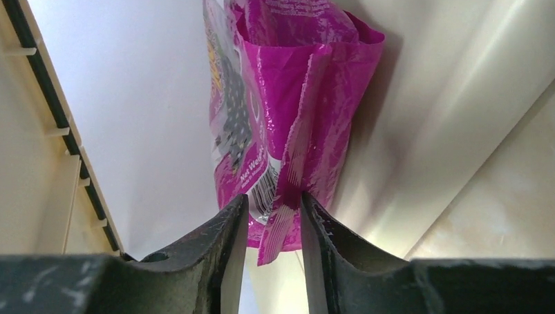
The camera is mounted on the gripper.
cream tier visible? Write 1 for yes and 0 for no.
1

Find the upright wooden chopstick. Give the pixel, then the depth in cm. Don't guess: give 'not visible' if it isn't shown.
not visible

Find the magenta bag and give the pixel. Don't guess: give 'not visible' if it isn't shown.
<279, 93>

